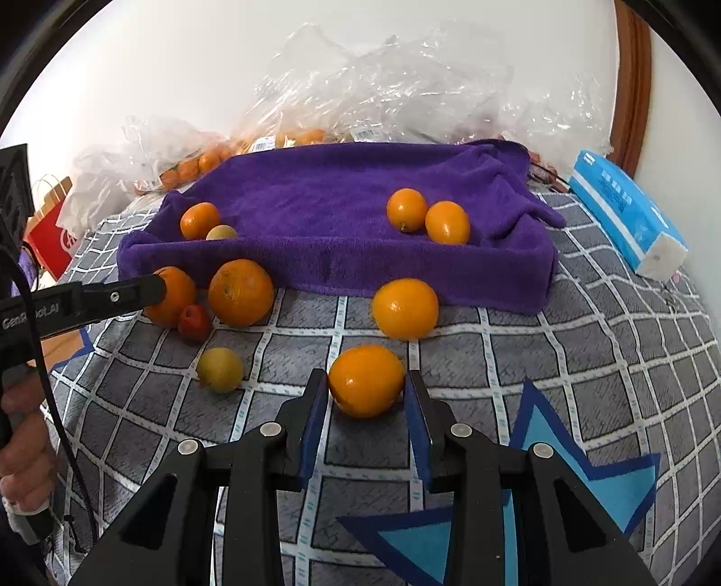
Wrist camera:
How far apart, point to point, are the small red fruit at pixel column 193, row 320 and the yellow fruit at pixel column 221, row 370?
4.8 centimetres

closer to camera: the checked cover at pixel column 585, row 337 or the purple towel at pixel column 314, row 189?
The checked cover

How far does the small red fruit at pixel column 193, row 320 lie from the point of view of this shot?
14.7 centimetres

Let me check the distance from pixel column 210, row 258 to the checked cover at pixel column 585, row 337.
24.7 centimetres

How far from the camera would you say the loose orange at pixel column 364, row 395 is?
10.6 centimetres

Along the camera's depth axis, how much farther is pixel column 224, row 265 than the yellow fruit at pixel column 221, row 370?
3.0 centimetres

